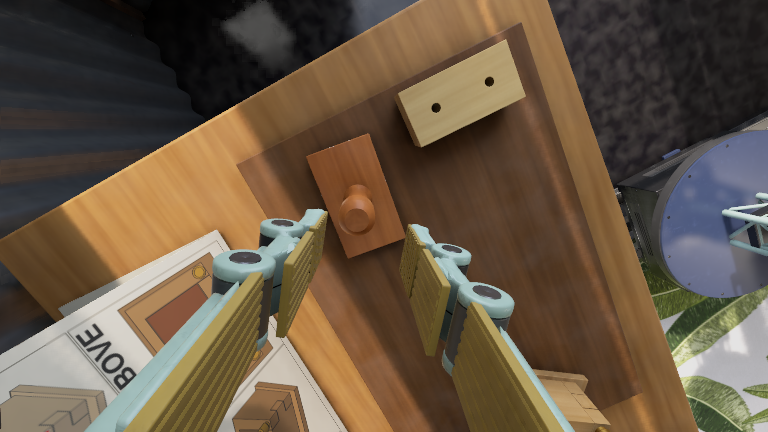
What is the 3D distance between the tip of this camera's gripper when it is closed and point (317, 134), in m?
0.17

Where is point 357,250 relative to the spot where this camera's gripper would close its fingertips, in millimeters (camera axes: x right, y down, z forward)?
(-15, 13, 143)

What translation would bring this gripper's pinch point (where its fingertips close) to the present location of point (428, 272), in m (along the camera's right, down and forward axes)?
(0.031, 0.003, -0.046)

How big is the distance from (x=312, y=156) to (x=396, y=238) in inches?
4.47

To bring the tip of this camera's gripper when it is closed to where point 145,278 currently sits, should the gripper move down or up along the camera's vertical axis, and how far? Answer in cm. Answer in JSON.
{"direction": "down", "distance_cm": 3.0}

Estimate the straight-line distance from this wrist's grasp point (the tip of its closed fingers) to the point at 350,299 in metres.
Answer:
0.19

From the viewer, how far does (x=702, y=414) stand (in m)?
1.46

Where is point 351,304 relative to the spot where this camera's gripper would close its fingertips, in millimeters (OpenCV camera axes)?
(-24, 74, 173)

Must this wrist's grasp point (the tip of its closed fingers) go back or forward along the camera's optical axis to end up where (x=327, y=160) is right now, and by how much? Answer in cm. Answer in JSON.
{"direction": "forward", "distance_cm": 12.0}

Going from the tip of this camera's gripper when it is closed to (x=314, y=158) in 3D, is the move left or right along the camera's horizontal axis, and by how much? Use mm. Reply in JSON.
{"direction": "left", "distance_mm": 53}

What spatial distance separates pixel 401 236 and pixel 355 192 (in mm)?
69

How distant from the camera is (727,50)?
43.52 inches

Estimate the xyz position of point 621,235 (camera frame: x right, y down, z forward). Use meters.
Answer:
(0.267, 0.022, 0.383)

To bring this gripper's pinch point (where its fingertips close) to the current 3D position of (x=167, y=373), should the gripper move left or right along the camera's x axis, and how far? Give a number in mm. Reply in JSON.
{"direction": "left", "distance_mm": 30}

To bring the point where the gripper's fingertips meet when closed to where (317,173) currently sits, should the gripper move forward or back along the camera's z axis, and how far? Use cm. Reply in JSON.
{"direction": "forward", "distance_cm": 12.3}

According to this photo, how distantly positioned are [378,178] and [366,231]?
0.09 metres

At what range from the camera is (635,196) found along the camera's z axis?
1066 millimetres

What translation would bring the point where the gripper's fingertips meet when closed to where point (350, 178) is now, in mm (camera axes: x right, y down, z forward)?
(-20, -58, 126)

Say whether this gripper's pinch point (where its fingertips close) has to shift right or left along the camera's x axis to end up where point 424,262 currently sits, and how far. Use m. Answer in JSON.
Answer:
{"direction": "right", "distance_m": 0.031}

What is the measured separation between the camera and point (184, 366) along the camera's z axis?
2.69 inches
